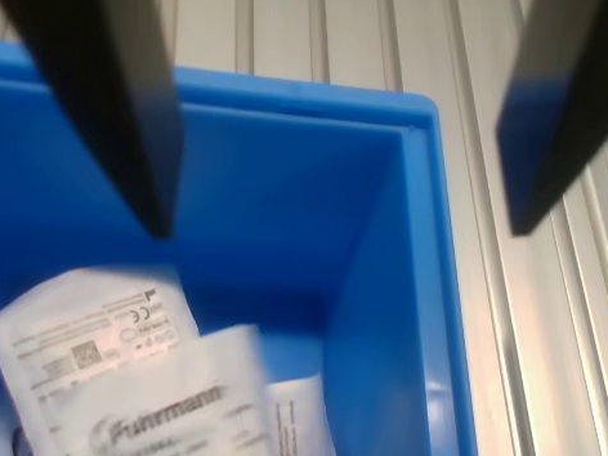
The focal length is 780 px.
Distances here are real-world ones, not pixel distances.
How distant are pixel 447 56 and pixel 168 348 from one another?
245mm

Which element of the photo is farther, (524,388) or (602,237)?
(602,237)

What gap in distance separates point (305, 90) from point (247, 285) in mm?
116

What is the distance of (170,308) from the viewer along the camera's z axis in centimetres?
29.4

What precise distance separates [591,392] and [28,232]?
0.815ft

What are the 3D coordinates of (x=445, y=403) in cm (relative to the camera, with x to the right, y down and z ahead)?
(3.7, 4.6, 20.5)

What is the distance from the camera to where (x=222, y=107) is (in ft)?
0.778

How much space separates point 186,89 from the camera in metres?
0.232

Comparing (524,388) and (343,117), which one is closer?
(343,117)

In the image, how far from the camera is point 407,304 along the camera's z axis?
0.741 ft

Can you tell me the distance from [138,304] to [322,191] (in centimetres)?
8.1

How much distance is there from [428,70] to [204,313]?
194 mm

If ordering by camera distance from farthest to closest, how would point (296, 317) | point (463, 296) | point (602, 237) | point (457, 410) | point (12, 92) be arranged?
point (602, 237), point (463, 296), point (296, 317), point (12, 92), point (457, 410)

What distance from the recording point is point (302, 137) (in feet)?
0.809

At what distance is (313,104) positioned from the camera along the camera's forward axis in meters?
0.239

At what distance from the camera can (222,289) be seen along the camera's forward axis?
0.333 meters

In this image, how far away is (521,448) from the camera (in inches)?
13.04

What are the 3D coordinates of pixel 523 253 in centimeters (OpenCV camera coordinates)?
(10.7, 1.2, 38.2)

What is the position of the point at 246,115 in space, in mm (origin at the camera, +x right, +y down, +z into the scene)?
(-17, -34, 238)

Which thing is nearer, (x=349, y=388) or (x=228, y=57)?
(x=349, y=388)

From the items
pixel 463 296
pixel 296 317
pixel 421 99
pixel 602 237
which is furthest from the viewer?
pixel 602 237

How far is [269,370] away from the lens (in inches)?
12.72

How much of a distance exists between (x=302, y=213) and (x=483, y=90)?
0.632 ft
